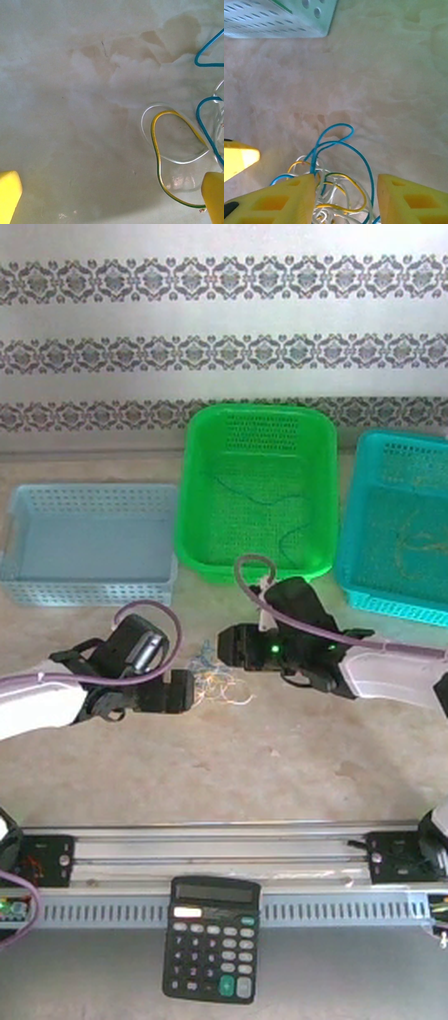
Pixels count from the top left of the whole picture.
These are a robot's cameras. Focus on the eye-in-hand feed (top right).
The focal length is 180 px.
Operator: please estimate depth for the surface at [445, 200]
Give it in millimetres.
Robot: Approximately 62 millimetres.
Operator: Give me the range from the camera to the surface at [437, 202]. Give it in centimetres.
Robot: Approximately 6.2 centimetres.
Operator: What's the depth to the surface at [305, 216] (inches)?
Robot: Approximately 2.9 inches.
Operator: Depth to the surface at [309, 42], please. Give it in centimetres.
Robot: Approximately 20.8 centimetres.
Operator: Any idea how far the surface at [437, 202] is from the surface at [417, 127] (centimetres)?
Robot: Approximately 6.9 centimetres.
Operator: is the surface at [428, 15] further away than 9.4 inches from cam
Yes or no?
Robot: No.
